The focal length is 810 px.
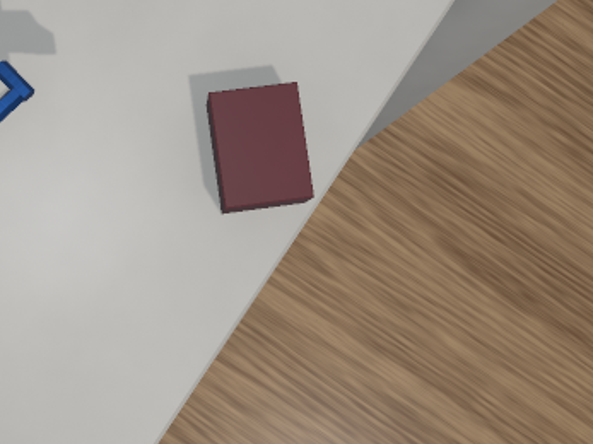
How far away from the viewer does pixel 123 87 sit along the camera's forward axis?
0.39 meters

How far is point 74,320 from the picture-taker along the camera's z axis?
1.250ft

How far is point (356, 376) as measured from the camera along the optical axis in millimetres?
1055

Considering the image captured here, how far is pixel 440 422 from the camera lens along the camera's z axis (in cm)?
106.7

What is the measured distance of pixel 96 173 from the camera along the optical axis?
388mm

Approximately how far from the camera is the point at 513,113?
111.5 cm

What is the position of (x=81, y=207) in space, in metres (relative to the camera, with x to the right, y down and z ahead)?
(-0.104, -0.007, 0.386)

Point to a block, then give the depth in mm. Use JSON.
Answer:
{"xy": [258, 147], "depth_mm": 374}

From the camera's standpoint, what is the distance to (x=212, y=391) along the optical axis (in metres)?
1.02

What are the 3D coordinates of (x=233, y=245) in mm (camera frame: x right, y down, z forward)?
(-31, 11, 396)

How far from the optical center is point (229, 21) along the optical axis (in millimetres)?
404
